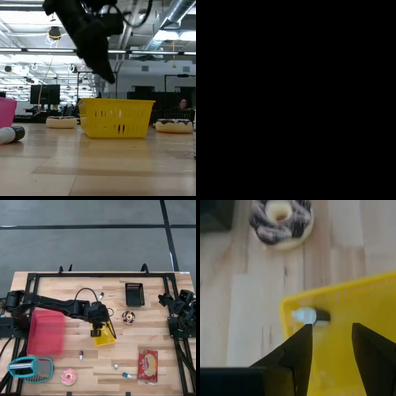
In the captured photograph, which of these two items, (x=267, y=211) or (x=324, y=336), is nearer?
(x=324, y=336)

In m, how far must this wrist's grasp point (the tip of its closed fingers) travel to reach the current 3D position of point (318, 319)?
0.08

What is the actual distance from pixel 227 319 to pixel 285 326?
110mm

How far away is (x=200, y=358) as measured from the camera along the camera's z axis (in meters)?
0.23

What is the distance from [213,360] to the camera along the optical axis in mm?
227

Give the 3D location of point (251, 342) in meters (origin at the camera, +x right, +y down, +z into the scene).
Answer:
(-0.055, 0.055, 0.222)

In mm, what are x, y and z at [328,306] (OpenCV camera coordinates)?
(35, 10, 203)

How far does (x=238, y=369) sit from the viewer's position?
0.119ft

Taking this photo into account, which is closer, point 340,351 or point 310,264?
point 340,351

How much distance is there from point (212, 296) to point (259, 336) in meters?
0.09

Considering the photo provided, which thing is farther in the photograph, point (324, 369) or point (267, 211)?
point (267, 211)

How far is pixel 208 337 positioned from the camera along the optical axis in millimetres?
235

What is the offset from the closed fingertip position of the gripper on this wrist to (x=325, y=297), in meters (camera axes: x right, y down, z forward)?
(0.006, -0.020, 0.071)

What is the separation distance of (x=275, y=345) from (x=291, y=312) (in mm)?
64

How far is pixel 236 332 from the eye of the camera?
0.751 feet

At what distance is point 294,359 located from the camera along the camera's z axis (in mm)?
63

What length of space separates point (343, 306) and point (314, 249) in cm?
8.6

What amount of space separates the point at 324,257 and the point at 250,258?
10.1cm

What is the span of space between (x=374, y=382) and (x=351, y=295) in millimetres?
126

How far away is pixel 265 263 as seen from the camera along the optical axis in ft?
0.80

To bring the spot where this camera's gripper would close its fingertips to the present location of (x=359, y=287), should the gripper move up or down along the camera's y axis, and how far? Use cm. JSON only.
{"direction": "up", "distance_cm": 3.0}

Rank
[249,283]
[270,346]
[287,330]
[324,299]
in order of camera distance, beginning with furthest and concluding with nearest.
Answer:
1. [249,283]
2. [270,346]
3. [324,299]
4. [287,330]

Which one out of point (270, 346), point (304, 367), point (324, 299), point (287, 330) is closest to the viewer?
point (304, 367)

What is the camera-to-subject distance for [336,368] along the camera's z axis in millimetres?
192

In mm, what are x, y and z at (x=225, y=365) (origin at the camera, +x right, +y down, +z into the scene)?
(-86, 82, 222)

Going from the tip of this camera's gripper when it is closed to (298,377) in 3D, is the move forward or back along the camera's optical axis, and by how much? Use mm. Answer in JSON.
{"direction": "back", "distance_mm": 44}

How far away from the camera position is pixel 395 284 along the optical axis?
178 millimetres
